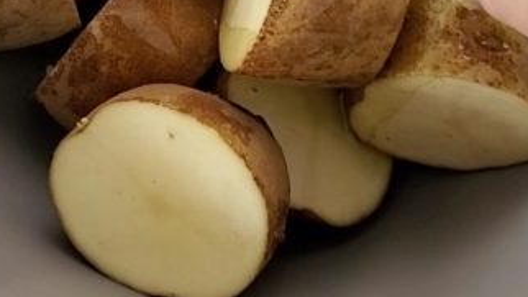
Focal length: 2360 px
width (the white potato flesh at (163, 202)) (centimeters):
5.7
